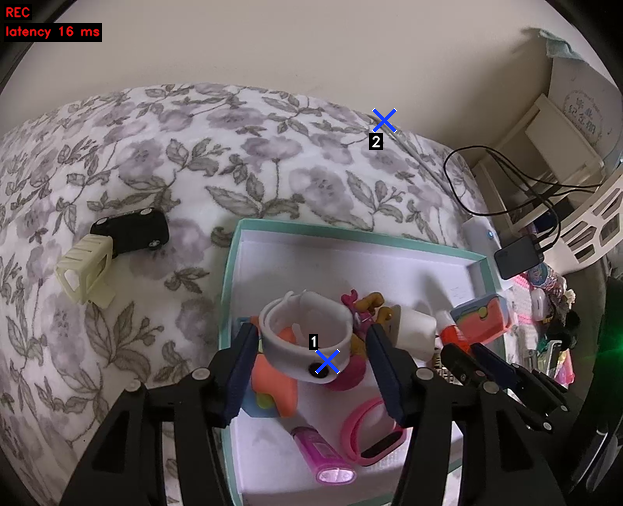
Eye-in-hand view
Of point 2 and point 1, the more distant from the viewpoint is point 2.
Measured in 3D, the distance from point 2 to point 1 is 445 mm.
